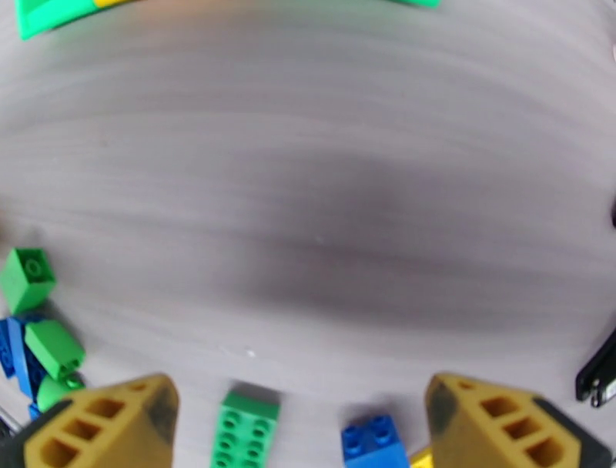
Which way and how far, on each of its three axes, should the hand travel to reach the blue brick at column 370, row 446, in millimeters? right by 31 mm, then down by 73 mm, then forward by 14 mm
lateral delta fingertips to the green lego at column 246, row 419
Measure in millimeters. left by 33 mm
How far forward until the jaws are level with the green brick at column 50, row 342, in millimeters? 44 mm
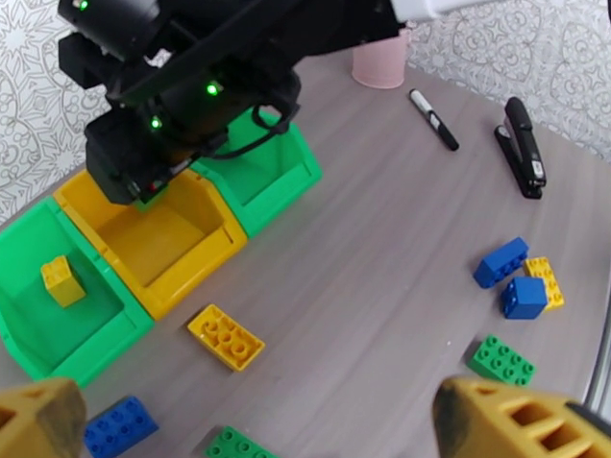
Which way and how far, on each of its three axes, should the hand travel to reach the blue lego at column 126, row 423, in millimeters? left by 103 mm, then down by 200 mm, then forward by 116 mm
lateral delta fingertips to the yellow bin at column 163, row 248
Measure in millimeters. left by 93 mm
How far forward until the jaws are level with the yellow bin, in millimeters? 306 mm
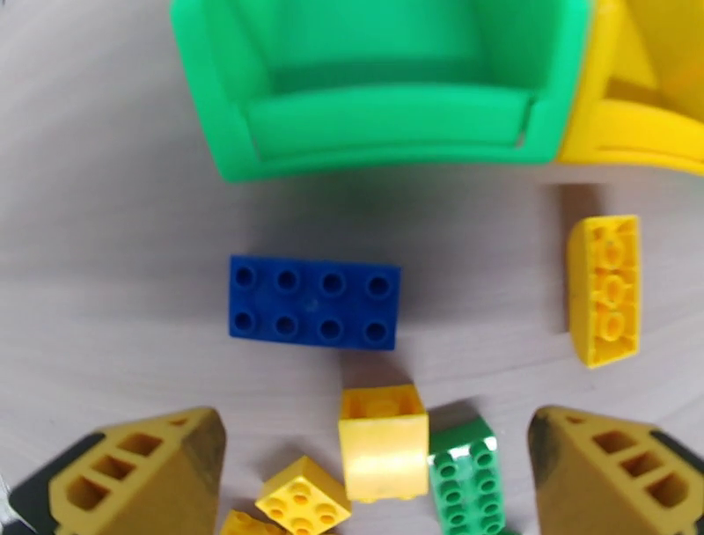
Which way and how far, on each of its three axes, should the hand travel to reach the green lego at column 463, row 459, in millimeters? right by 38 mm, then down by 52 mm, then forward by 20 mm
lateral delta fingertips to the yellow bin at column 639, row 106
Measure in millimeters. right by 103 mm
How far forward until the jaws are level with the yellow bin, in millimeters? 59 mm
